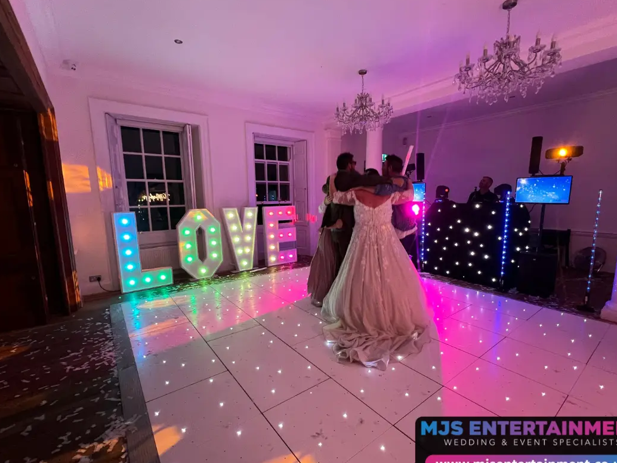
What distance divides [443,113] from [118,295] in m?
6.27

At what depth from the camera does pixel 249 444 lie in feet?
4.73

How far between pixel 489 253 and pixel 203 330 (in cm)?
363

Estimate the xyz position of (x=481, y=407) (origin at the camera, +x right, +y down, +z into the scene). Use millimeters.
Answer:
(1002, 1019, 1601)

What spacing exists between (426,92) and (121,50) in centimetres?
376

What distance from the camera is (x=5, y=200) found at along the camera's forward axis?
2770mm

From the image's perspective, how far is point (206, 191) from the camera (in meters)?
4.63

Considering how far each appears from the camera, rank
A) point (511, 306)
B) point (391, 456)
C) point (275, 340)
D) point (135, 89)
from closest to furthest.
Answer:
point (391, 456)
point (275, 340)
point (511, 306)
point (135, 89)

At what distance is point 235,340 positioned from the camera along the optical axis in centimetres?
250

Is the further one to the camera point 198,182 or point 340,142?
point 340,142

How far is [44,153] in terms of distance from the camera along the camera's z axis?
9.78ft

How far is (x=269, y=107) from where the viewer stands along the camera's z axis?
506 centimetres

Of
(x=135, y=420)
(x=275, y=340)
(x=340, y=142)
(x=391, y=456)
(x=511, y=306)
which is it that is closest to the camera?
(x=391, y=456)

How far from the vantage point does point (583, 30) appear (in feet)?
8.86

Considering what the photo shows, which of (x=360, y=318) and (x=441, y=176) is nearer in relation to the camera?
(x=360, y=318)

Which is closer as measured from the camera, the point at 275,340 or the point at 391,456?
the point at 391,456

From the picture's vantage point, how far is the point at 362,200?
100 inches

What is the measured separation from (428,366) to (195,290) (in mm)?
3072

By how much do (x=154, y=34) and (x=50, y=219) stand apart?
2.11 metres

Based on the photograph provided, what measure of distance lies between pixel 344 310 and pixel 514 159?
5241 mm

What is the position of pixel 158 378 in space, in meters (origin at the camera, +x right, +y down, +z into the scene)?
(-1.04, 1.03, 2.02)

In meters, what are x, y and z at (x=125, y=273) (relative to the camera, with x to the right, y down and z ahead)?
(-2.35, 0.56, 3.81)

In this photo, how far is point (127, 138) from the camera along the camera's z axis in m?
4.26
